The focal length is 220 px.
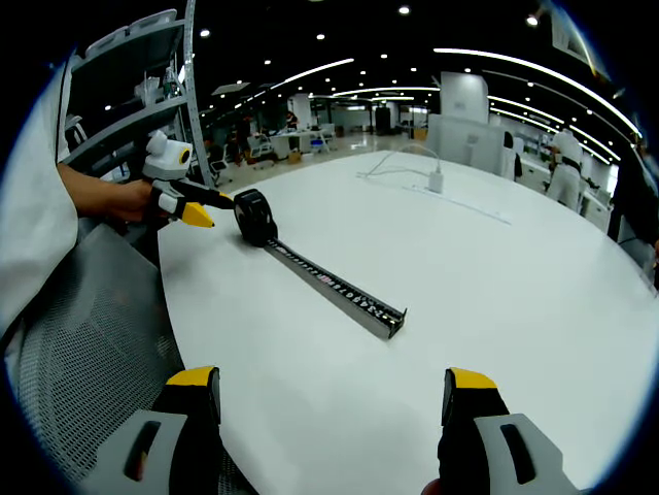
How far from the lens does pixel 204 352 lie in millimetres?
180

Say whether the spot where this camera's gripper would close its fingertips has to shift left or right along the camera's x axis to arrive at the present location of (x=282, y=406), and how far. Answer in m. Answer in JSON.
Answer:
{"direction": "left", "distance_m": 0.043}

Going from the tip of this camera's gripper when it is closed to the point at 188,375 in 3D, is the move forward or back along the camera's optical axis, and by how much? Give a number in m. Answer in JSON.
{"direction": "back", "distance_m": 0.040}

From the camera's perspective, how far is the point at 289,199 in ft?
1.602

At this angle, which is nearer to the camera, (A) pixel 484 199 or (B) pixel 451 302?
(B) pixel 451 302

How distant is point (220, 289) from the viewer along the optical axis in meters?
0.253

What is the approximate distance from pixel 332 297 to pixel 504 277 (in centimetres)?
22.5

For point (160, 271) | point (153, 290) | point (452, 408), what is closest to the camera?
point (452, 408)

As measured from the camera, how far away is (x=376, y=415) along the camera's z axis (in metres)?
0.131

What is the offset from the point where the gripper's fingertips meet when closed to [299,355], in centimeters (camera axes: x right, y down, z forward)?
(-3.3, 2.0, 5.3)

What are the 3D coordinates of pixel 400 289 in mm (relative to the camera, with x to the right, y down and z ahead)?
(74, 30, 229)

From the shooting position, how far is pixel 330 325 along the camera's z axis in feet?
0.662

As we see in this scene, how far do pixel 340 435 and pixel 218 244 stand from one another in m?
0.349

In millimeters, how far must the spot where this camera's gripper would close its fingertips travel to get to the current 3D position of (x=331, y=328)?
73

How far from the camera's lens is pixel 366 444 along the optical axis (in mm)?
113

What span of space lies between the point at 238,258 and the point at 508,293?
0.371m

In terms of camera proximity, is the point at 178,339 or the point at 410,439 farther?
the point at 178,339

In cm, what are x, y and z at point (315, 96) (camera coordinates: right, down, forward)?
(-43.3, -436.1, 455.3)

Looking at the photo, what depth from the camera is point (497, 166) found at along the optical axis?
75.9cm

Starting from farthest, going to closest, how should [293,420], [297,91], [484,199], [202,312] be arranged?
[297,91] → [484,199] → [202,312] → [293,420]

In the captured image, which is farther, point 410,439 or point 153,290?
point 153,290

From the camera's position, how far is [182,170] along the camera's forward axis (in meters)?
0.270

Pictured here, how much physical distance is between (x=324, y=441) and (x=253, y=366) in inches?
3.56

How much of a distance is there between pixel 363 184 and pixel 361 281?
338mm

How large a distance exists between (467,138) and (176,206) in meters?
1.261

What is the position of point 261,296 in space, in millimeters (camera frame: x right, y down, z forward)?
(-81, 40, 238)

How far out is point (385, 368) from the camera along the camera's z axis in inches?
6.34
